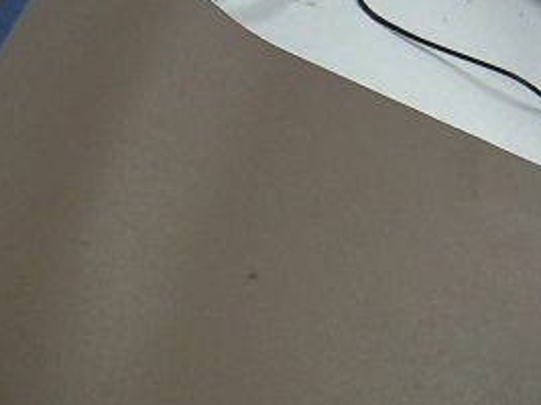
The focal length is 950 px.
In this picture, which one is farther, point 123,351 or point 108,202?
point 108,202

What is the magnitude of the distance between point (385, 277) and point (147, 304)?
0.313ft

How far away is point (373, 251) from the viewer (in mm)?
363

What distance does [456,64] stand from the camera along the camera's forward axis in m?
0.625

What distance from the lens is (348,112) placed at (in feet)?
1.326

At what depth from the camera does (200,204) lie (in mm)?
347

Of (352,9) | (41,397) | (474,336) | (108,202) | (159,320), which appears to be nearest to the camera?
(41,397)

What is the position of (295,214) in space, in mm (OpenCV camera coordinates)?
(10, 5, 361)

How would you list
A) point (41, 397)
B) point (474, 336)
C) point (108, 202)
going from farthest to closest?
point (474, 336)
point (108, 202)
point (41, 397)

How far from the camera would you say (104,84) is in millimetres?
365

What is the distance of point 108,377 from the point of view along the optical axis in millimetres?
294

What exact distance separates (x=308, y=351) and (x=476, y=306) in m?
0.079

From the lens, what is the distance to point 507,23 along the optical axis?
67.0cm

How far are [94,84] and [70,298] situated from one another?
0.312 ft

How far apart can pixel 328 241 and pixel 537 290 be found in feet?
0.302

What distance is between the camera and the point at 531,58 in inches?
25.87

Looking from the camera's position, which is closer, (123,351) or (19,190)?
(123,351)

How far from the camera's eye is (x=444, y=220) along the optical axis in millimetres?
386

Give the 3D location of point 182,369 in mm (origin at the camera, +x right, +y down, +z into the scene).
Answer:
(-29, 54, 305)

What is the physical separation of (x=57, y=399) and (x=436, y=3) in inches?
17.88

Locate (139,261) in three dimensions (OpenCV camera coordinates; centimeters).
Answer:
(-4.5, 2.0, 32.3)

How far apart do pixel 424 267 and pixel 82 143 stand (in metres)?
0.138

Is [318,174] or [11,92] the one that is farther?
[318,174]
